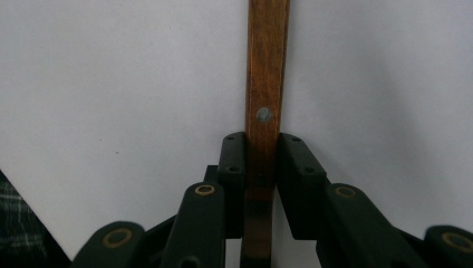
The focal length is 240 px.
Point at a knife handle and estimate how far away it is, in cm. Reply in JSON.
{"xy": [268, 84], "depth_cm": 8.1}
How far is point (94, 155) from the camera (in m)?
0.11
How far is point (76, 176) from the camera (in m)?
0.11
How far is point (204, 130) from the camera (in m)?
0.10
